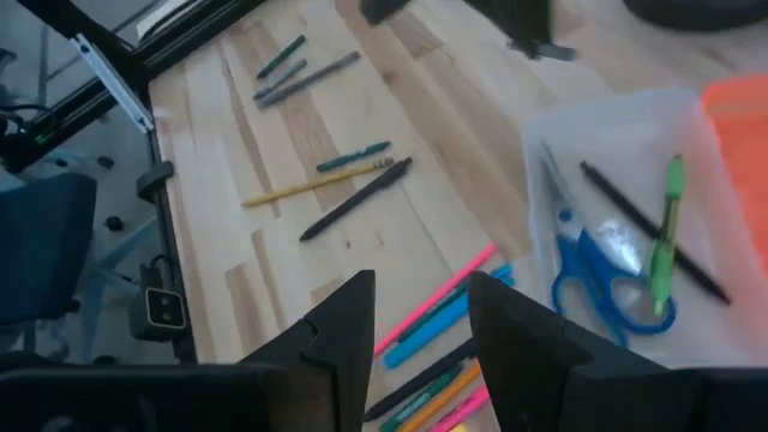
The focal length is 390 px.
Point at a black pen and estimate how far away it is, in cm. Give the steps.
Pixel: (399, 169)
Edges: (302, 240), (412, 160)
Size in the image = sqrt((412 - 302)^2 + (240 - 160)^2) = 136 px
True size: about 14.3 cm
Depth = focal length * true size / size in the image = 390 * 14.3 / 136 = 41.0 cm
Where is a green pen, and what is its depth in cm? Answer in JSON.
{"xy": [663, 256], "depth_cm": 27.9}
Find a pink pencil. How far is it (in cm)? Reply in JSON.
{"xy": [489, 250], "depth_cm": 34.3}
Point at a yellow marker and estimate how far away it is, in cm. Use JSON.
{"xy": [329, 179], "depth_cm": 42.9}
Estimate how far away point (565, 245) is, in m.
0.32
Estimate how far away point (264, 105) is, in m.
0.52
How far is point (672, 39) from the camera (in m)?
0.36
